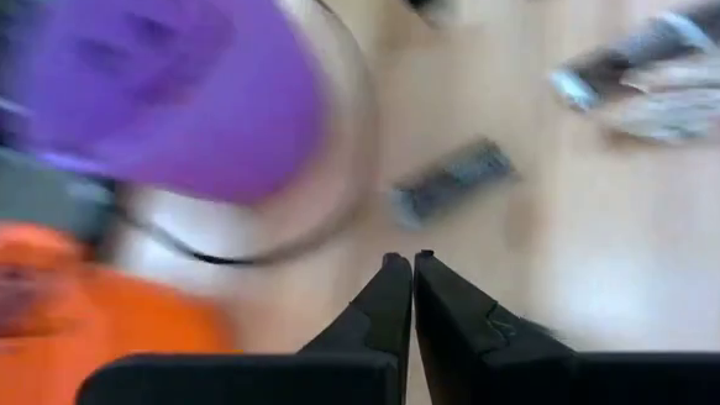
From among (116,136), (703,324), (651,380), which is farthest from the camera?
(116,136)

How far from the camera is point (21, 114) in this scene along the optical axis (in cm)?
24.1

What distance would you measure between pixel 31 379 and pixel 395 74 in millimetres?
331

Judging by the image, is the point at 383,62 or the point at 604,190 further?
the point at 383,62

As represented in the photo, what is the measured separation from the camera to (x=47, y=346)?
0.280 m

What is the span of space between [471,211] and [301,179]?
0.133 meters

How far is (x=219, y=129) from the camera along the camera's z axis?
0.214 metres

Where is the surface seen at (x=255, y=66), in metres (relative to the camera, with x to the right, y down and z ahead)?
(-0.055, -0.072, 0.213)

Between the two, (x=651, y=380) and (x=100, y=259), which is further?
(x=100, y=259)

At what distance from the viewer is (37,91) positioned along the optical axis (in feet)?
0.847

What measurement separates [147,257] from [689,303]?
0.391 meters

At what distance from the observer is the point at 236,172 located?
256mm

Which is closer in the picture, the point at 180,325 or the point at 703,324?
the point at 703,324

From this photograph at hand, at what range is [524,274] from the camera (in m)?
0.240

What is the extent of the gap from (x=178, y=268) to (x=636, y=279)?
33.0 centimetres

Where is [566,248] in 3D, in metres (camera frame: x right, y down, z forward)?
(0.124, 0.028, 0.235)

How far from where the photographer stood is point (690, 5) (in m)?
0.249

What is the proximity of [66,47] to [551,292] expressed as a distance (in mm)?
358

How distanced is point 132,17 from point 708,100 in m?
0.389

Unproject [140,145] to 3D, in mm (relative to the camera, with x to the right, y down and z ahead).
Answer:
(-106, -28, 195)

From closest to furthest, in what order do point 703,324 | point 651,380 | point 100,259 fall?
point 651,380 → point 703,324 → point 100,259

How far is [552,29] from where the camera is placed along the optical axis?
279mm

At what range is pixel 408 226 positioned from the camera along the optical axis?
0.268m
